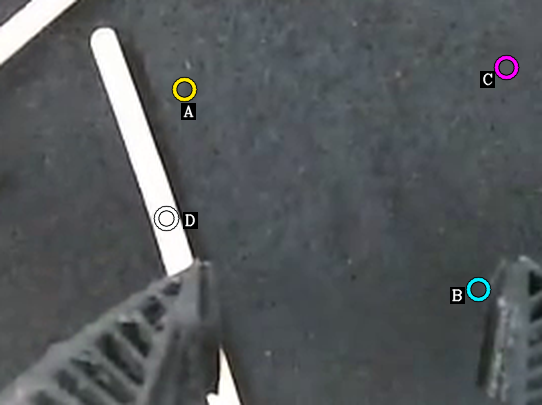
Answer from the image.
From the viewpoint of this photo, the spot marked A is 7.7 in away.
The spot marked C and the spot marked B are 1.8 in apart.
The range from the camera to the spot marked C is 7.4 in.
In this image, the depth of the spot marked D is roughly 7.4 in.
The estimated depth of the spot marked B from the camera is 7.1 in.
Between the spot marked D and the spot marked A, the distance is 1.1 in.
